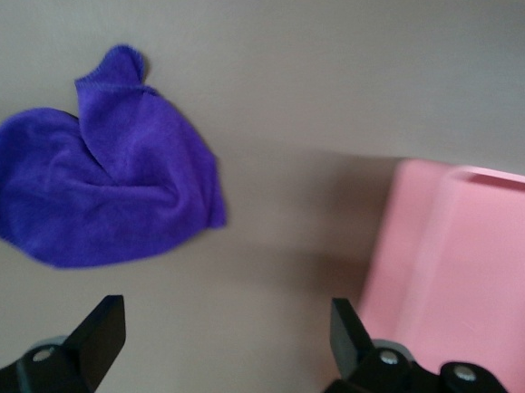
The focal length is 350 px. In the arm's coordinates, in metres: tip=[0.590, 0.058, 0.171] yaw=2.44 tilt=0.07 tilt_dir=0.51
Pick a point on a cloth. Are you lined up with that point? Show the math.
Cloth: at (99, 186)
Spot straight below the gripper: (245, 206)
Gap right in the image ≈ -0.127 m
Gap up in the image ≈ 0.026 m
Image right, in the arm's axes = (cos(yaw), sin(yaw)) = (cos(2.44), sin(2.44)) = (-0.764, 0.645)
Image up, in the arm's axes = (-sin(yaw), cos(yaw)) = (-0.645, -0.764)
Move = gap right · image right + gap up · image up = -0.127 · (-0.764, 0.645) + 0.026 · (-0.645, -0.764) = (0.080, -0.102) m
Target = tip + move = (0.590, 0.058) + (0.080, -0.102) = (0.670, -0.044) m
Distance to move = √(0.080² + (-0.102)²) = 0.130 m
Lined up (within 0.02 m)? 0.130 ≥ 0.02, so no
